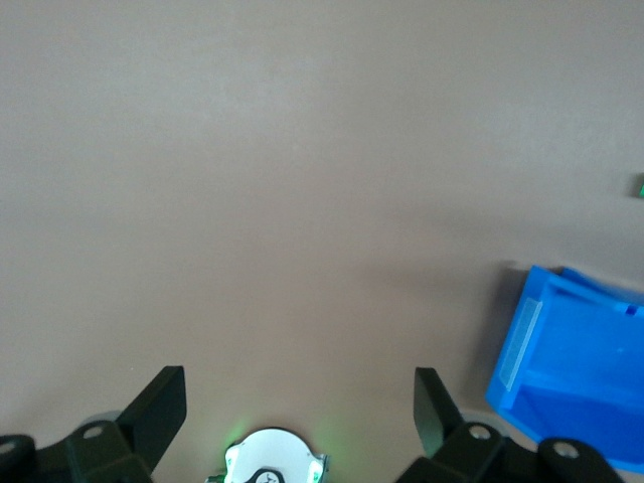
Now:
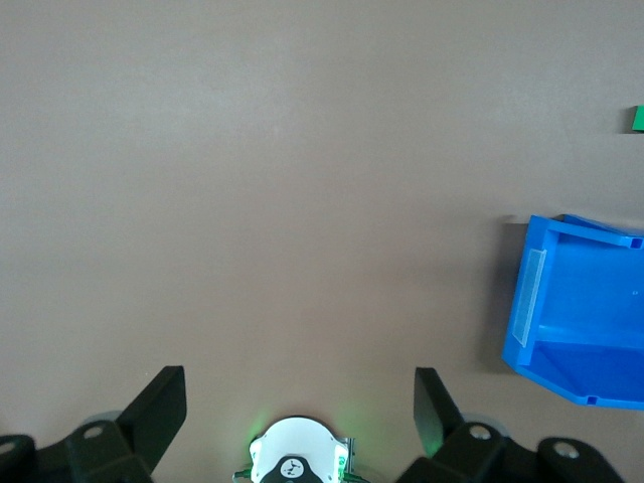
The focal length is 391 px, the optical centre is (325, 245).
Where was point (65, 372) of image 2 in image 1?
[50, 357]
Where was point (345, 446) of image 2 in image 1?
[320, 462]
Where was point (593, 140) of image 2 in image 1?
[601, 199]
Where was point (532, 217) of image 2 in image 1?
[533, 268]
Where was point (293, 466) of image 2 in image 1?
[269, 479]
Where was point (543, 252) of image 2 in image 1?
[540, 303]
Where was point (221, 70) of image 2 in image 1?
[248, 82]
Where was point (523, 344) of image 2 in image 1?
[508, 388]
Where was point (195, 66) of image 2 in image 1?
[222, 74]
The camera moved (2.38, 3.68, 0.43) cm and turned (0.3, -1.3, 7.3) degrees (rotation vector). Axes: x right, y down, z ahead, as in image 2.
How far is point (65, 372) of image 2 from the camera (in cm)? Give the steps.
Match in image 1: (50, 357)
Lens distortion: small
Without the rotation = (50, 357) rotated by (-0.3, 1.3, -7.3) degrees = (79, 391)
Disparity in y = 391 − 372 = 19 px
Pixels from centre = 391 − 245 = 146 px
Depth = (focal length × move down − pixels from centre × move ahead) / disparity = (391 × 3.68 − 146 × 0.43) / 19 = (1438.88 − 62.78) / 19 = 1376.1 / 19 = 72.4 cm
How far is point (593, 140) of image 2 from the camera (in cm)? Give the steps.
Match in image 1: (601, 199)
Lens distortion: small
Without the rotation = (601, 199) rotated by (-0.3, 1.3, -7.3) degrees = (606, 165)
Disparity in y = 165 − 140 = 25 px
Pixels from centre = 165 − 245 = -80 px
Depth = (focal length × move down − pixels from centre × move ahead) / disparity = (391 × 3.68 − (-80) × 0.43) / 25 = (1438.88 − (-34.4)) / 25 = 1473.28 / 25 = 58.9 cm
